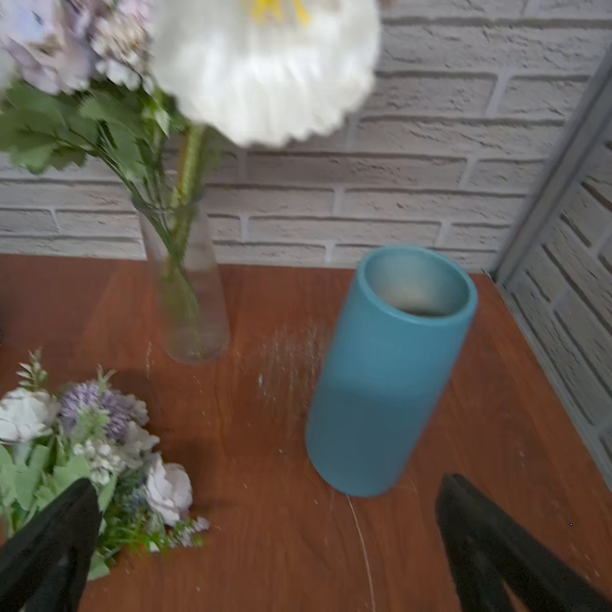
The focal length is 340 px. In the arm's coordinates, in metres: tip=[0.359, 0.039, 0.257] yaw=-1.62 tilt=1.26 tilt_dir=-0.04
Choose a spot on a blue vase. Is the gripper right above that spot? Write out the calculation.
Blue vase: at (356, 434)
Spot straight below the gripper: (273, 608)
Gap right in the image ≈ 0.066 m
Gap up in the image ≈ 0.086 m
Image right, in the arm's axes = (cos(yaw), sin(yaw)) = (cos(-1.62), sin(-1.62)) = (-0.049, -0.999)
Image up, in the arm's axes = (-sin(yaw), cos(yaw)) = (0.999, -0.049)
Move = gap right · image right + gap up · image up = 0.066 · (-0.049, -0.999) + 0.086 · (0.999, -0.049) = (0.083, -0.070) m
Target = tip + move = (0.359, 0.039) + (0.083, -0.070) = (0.442, -0.031) m
Length of the move = √(0.083² + (-0.070)²) = 0.109 m
Lined up (within 0.02 m)? 0.109 ≥ 0.02, so no
